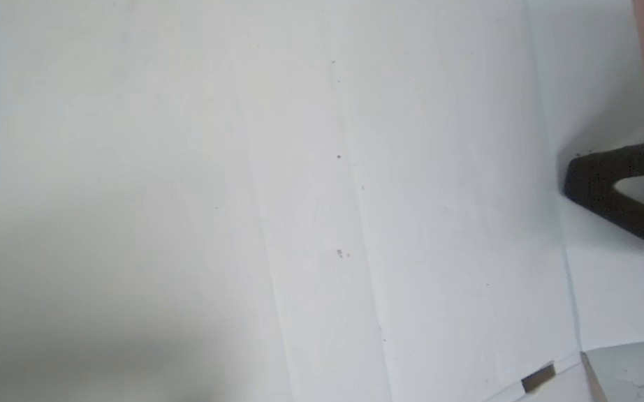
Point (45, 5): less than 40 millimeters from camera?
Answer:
no
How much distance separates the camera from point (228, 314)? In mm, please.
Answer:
roughly 116 millimeters
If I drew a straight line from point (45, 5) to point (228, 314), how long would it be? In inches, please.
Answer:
roughly 3.1 inches
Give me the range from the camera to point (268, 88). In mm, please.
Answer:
roughly 129 millimeters
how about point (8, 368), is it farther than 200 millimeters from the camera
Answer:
no
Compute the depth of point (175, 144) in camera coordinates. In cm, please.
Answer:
roughly 10.8 centimeters
